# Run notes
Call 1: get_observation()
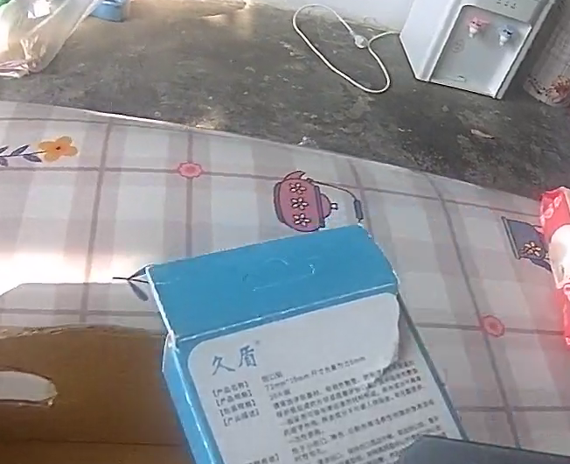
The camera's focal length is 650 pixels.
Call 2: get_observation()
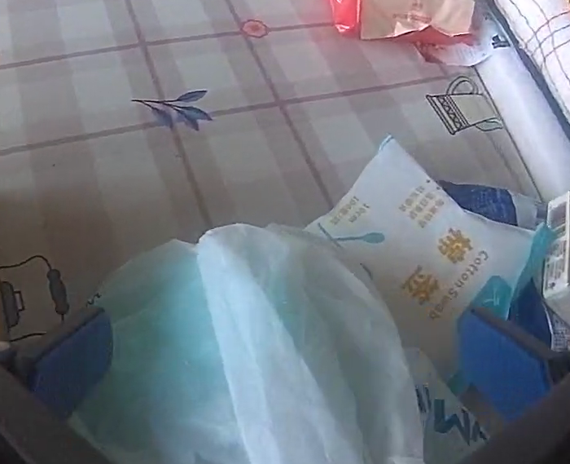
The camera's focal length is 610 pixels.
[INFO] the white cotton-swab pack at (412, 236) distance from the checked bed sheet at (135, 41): 244 mm
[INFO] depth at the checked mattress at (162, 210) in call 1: 516 mm
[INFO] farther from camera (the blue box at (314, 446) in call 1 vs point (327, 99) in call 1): Point (327, 99) in call 1
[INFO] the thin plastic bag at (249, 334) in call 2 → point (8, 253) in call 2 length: 171 mm
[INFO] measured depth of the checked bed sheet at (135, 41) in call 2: 417 mm
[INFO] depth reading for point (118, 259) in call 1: 473 mm
